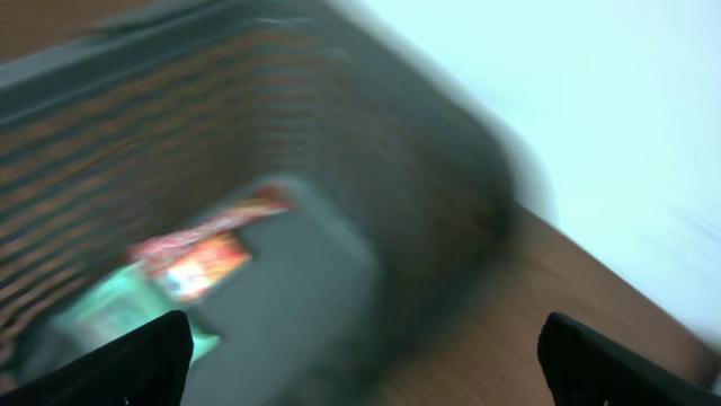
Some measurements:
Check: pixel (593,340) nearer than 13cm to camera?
yes
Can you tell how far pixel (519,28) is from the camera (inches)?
About 15.7in from the camera.
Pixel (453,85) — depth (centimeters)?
Its depth is about 51.0cm.
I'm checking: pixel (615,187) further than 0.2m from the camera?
yes
